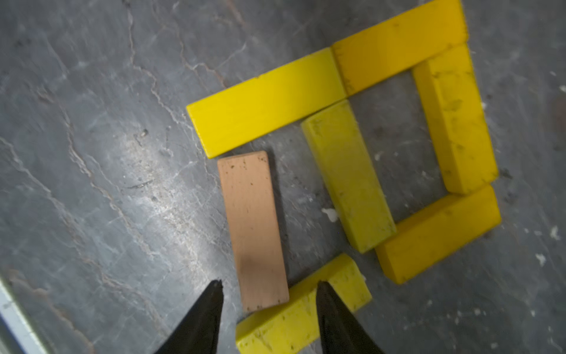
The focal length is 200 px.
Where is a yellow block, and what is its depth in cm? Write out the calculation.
Position in the image: (331, 130)
Edges: (323, 110), (378, 244)
Size in the image = √((378 − 323)² + (244 − 110)²) = 145 px
True size ≈ 8.6 cm
Distance from the camera = focal length × true size ÷ size in the image = 200 × 8.6 ÷ 145 = 11.9 cm
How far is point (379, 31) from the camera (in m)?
0.115
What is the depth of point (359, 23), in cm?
12.8
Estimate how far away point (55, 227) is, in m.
0.112
